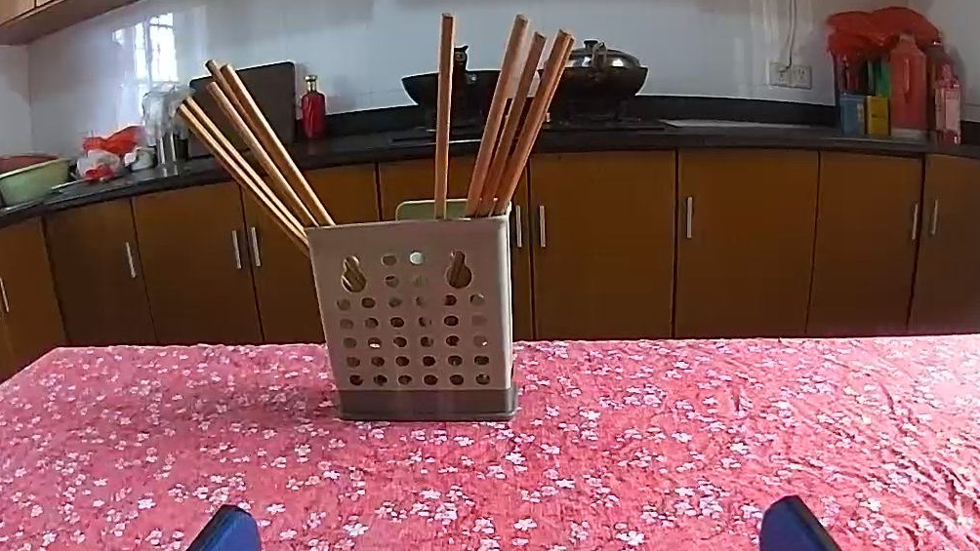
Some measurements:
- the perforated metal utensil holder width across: 131 millimetres
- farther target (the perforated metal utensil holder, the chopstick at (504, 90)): the perforated metal utensil holder
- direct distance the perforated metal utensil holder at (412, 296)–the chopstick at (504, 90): 150 millimetres
